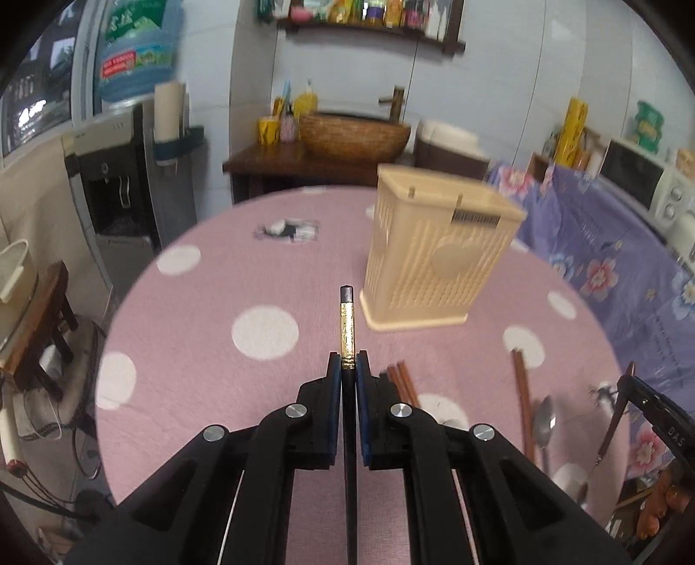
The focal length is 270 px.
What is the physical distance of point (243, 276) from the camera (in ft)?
1.061

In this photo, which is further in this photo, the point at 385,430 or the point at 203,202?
the point at 203,202

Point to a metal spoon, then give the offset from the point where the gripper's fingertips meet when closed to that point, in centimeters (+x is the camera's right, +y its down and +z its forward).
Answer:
[543, 421], offset (20.8, 10.4, 7.2)

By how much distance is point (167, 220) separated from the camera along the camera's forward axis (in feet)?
2.298

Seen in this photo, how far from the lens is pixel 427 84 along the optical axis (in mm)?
850

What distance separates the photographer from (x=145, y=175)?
52.7 centimetres

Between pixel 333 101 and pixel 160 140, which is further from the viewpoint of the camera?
pixel 333 101

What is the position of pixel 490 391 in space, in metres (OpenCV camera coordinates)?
(0.150, 0.106, 0.240)

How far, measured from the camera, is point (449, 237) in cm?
21.4

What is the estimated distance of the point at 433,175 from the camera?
0.244 metres

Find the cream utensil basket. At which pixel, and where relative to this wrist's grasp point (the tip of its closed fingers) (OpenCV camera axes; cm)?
(434, 256), offset (7.6, -6.6, 9.6)

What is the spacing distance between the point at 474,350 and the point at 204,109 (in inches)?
37.83

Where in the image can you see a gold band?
(347,326)

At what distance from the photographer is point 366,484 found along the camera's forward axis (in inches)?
6.58

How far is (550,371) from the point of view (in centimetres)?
26.3

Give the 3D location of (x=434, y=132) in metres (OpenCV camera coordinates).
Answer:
(0.241, -0.447, 0.626)

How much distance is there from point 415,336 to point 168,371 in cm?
26.4

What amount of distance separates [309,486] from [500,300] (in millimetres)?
352

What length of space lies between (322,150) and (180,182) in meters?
0.491

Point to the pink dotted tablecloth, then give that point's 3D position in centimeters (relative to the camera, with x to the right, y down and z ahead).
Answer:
(208, 347), at (-14.1, 5.7, 24.0)

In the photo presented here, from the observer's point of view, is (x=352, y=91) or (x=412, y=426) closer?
(x=412, y=426)
